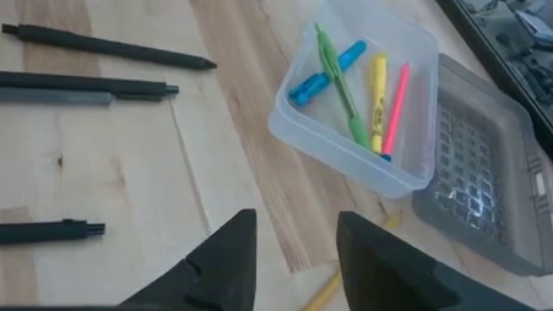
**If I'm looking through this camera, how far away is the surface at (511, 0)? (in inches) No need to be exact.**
Its depth is about 124 inches.

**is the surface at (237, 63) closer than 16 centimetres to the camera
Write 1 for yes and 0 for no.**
0

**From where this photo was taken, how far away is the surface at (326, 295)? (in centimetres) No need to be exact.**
I'd estimate 26 centimetres.

